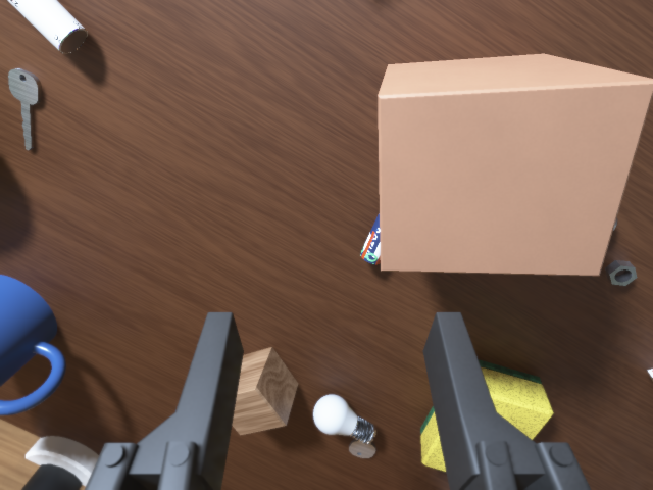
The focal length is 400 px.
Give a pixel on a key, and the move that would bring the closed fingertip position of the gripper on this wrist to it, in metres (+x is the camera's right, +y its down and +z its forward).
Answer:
[27,97], offset (-0.184, -0.118, 0.112)

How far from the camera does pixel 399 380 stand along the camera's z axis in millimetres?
310

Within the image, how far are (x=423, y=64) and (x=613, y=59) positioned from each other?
0.292 feet

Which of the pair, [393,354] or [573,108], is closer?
[573,108]

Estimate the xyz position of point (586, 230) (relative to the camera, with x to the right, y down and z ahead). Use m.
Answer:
(0.083, -0.005, 0.127)

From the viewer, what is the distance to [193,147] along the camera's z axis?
244mm

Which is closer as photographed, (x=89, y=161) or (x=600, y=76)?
(x=600, y=76)

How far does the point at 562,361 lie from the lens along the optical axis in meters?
0.276

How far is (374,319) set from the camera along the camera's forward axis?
285 millimetres

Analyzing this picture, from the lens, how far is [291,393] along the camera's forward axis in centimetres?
31.5

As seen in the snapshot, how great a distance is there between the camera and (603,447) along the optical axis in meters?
0.309

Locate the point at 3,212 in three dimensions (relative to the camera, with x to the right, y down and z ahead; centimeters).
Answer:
(-23.8, -2.4, 29.4)

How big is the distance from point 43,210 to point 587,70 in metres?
0.330

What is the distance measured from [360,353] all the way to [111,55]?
252 mm

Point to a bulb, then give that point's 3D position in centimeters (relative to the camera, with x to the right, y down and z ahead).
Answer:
(341, 420), at (1.1, 13.5, 30.7)

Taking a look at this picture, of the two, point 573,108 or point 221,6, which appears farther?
point 221,6

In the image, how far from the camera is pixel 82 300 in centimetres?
32.5

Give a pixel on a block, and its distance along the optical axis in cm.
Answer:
[263, 393], 28.4 cm

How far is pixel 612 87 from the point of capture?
0.352 feet

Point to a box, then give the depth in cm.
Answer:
[504,163], 12.2 cm

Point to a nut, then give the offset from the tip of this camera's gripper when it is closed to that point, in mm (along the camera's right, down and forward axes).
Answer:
[622,278], offset (173, -9, 106)

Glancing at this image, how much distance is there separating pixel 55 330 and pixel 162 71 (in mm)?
253
